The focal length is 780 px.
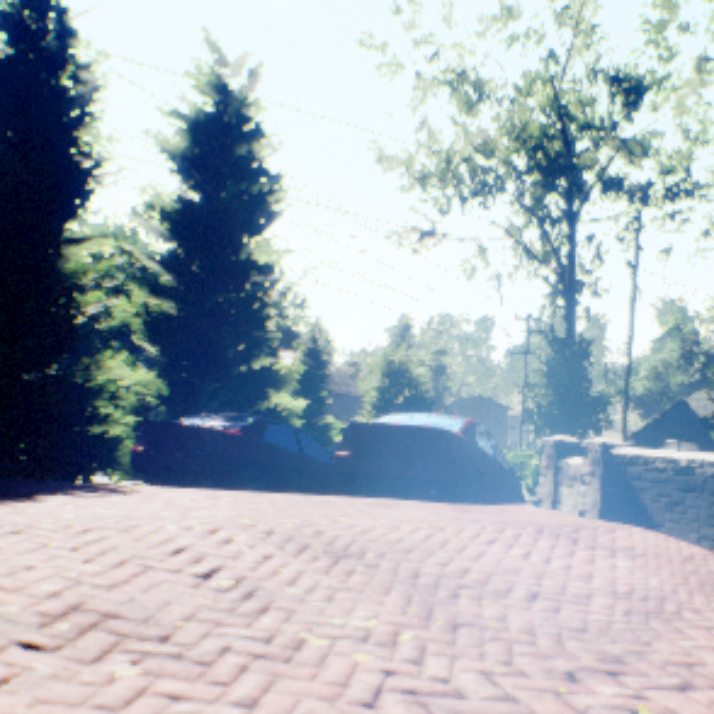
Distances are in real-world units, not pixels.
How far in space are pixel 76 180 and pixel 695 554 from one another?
14128 millimetres

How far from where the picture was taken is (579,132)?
33424 millimetres

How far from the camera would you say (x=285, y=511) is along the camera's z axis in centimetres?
768

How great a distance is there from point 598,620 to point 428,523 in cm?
298

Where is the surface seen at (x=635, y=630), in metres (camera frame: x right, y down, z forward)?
(1.57, 1.55, 4.05)

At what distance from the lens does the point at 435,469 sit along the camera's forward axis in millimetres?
10320

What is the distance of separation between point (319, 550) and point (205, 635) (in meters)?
1.95

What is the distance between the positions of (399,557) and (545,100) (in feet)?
102

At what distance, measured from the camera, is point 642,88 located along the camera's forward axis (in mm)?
30656

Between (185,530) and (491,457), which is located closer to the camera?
(185,530)

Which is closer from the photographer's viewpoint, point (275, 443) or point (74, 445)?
point (275, 443)

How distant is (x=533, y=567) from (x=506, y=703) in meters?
2.63

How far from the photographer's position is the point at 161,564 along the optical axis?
16.2 ft

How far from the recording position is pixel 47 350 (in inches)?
663

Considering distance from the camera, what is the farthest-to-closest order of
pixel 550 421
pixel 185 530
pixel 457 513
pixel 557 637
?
pixel 550 421 > pixel 457 513 > pixel 185 530 > pixel 557 637

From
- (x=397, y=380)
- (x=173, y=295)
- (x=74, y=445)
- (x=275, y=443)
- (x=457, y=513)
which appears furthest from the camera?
(x=397, y=380)

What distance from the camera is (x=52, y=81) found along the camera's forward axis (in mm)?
16981

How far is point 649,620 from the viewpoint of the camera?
168 inches

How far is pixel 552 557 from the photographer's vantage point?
5.81 metres

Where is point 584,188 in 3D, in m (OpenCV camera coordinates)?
(10.94, -7.93, 36.43)

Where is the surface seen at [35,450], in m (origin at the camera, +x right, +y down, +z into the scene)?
(-6.15, 1.98, 16.97)

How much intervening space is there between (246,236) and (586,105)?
52.3 ft

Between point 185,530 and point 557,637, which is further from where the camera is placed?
point 185,530
